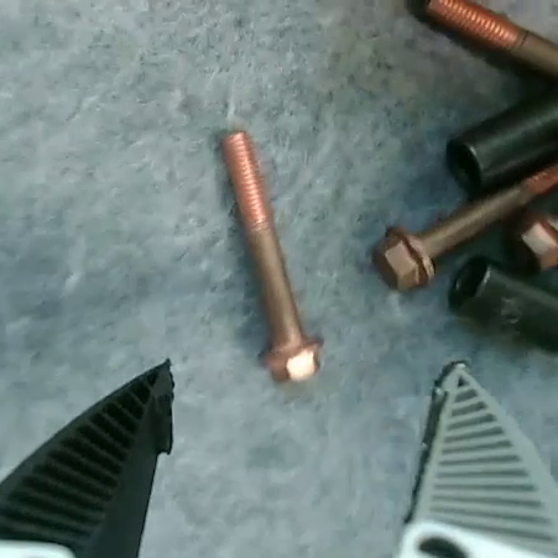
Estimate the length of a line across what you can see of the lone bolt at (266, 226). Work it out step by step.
Physical size ≈ 7.5 cm
Edge pixels: (247, 135), (298, 379)
Size in the image = √((298 - 247)² + (379 - 135)²) = 249 px
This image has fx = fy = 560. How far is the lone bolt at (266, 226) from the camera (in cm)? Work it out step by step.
Distance from the camera = focal length · physical size / size in the image = 560 · 7.5 / 249 = 16.9 cm
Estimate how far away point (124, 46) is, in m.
0.171
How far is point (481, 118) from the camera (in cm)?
17.1
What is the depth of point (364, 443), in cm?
17.9
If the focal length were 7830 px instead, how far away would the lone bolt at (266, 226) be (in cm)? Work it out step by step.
Distance from the camera = focal length · physical size / size in the image = 7830 · 7.5 / 249 = 235.8 cm
